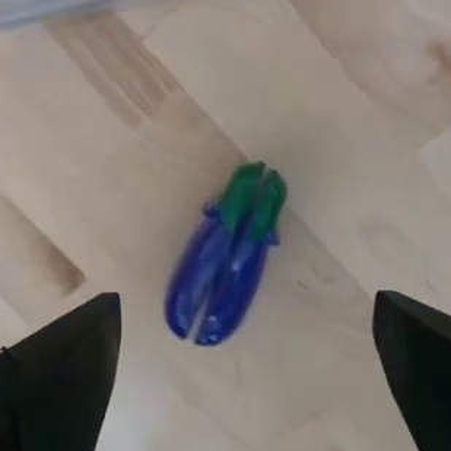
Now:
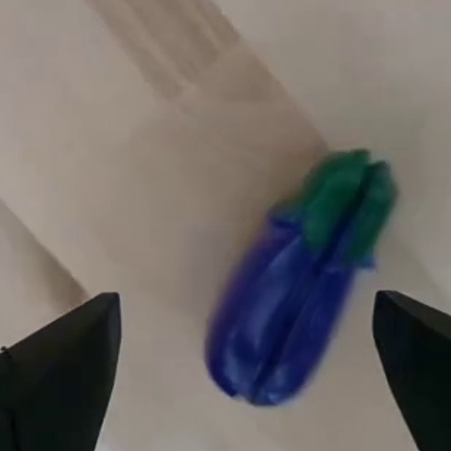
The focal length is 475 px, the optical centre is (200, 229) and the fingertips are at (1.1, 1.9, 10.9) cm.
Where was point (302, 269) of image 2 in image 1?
[225, 247]
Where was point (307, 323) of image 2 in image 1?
[230, 284]
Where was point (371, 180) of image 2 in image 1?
[267, 182]
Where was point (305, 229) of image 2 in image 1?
[223, 219]
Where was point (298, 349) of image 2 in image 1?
[226, 303]
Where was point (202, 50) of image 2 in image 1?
[154, 94]
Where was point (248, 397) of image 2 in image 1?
[195, 339]
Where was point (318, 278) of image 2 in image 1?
[235, 253]
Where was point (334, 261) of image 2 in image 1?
[245, 240]
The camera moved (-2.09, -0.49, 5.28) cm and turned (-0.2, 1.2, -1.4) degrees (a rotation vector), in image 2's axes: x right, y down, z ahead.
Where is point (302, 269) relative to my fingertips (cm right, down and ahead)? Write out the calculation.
In image 1: (225, 247)
Lens distortion: small
With the camera's turn undone = (225, 247) rotated by (0.2, -1.2, 1.4) degrees = (215, 246)
Parallax in x = 215 − 302 = -87 px
Pixels from centre = 215 − 200 = 15 px
Depth = (focal length × move right − pixels from centre × move ahead) ÷ parallax = (475 × (-2.09) − 15 × 5.28) ÷ (-87) = (-992.75 − 79.2) ÷ (-87) = -1071.95 ÷ (-87) = 12.3 cm
Right of the camera = (x − centre x) × depth ÷ focal length = (302 − 200) × 12.3 ÷ 475 = 2.6 cm
Down from the camera = (y − centre y) × depth ÷ focal length = (269 − 229) × 12.3 ÷ 475 = 1.0 cm
Offset = (right, down, depth) − fingertips = (2.6, 1.0, 12.3) − (1.1, 1.9, 10.9) = (1.5, -0.9, 1.4) cm
Between the fingers? no
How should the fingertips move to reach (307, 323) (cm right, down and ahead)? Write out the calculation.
In image 1: (230, 284)
Lens distortion: small
With the camera's turn undone = (230, 284) rotated by (0.2, -1.2, 1.4) degrees = (219, 283)
Parallax in x = 219 − 307 = -88 px
Pixels from centre = 219 − 200 = 19 px
Depth = (focal length × move right − pixels from centre × move ahead) ÷ parallax = (475 × (-2.09) − 19 × 5.28) ÷ (-88) = (-992.75 − 100.32) ÷ (-88) = -1093.07 ÷ (-88) = 12.4 cm
Right of the camera = (x − centre x) × depth ÷ focal length = (307 − 200) × 12.4 ÷ 475 = 2.8 cm
Down from the camera = (y − centre y) × depth ÷ focal length = (323 − 229) × 12.4 ÷ 475 = 2.5 cm
Offset = (right, down, depth) − fingertips = (2.8, 2.5, 12.4) − (1.1, 1.9, 10.9) = (1.7, 0.6, 1.5) cm
Between the fingers? maybe
